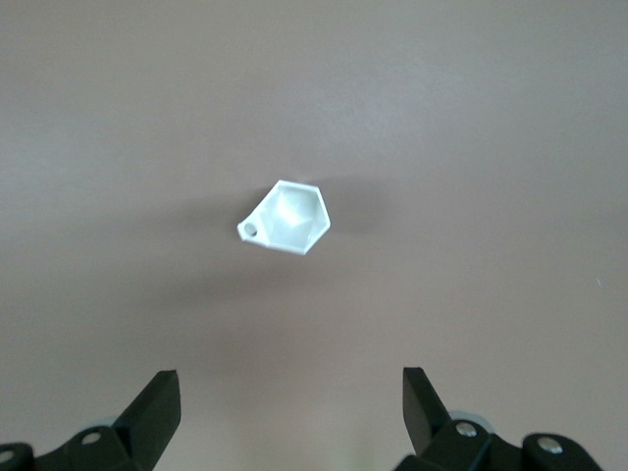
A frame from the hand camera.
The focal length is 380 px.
1. Give me the depth of the surface at (149,368). No need to be exact. Use a full sentence.
Seen from the camera, the surface at (149,368) lies at a depth of 58 cm.
2. How far off is the surface at (359,263) from whoever took this picture? No need to be exact. Use a full sentence.
The camera is separated from the surface at (359,263) by 54 cm.
3. what depth is the surface at (228,432) at
No need to be exact. Use a full sentence.
Relative to the camera, the surface at (228,432) sits at a depth of 60 cm.
4. Distance from the surface at (576,178) to the surface at (506,451)? No need to be exact. Use a full sentence.
The surface at (506,451) and the surface at (576,178) are 53 cm apart.
5. Compute the norm of the vector from the surface at (190,329) to the surface at (359,263). No need to be exact. Use a full sentence.
A string stretched from the surface at (190,329) to the surface at (359,263) would measure 27 cm.
6. How far is the surface at (98,137) from the surface at (228,432)? No need to be exact. Use a full sentence.
The real-world distance between the surface at (98,137) and the surface at (228,432) is approximately 48 cm.
7. Along the viewing direction, how far away is the surface at (506,451)? No need to be exact. Use a full sentence.
In camera coordinates, the surface at (506,451) has a depth of 10 cm.
8. Report the depth value at the surface at (576,178). No need to be exact. Use a full sentence.
From the lens, the surface at (576,178) is about 51 cm away.
